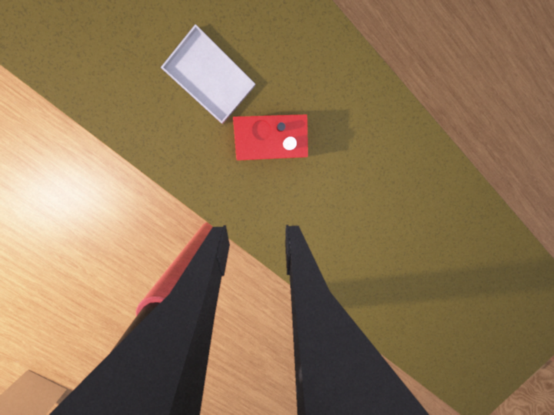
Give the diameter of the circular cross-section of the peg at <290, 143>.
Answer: around 2.4 centimetres
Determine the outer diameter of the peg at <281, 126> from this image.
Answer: around 1.6 centimetres
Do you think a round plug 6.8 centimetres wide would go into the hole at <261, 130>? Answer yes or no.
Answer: no
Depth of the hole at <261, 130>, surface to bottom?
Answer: around 0.5 centimetres
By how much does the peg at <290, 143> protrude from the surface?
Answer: around 1.7 centimetres
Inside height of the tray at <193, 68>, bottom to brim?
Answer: around 1.0 centimetres
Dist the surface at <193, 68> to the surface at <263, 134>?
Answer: around 19.4 centimetres
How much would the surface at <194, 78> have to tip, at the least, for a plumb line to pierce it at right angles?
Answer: around 0 degrees
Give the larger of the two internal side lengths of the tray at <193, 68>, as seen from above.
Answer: around 14.5 centimetres
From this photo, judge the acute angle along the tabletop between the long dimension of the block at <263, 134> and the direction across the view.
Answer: around 3 degrees
